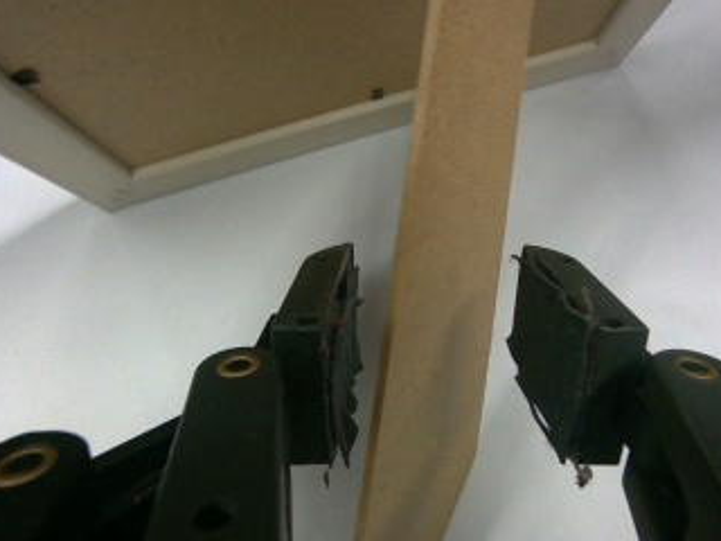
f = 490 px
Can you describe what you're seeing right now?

I see a long brown strip between my two open black gripper fingers, with the back of what looks like a picture frame behind it on a white surface.

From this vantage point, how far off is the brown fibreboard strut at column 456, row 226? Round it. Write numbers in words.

Ten centimetres.

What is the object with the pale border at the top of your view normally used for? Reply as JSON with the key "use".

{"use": "holding and displaying a picture or photo"}

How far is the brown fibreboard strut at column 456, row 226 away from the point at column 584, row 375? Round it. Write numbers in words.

Four centimetres.

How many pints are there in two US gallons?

There are 16 pints in two US gallons.

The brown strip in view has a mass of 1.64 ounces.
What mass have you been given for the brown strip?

1.64 ounces

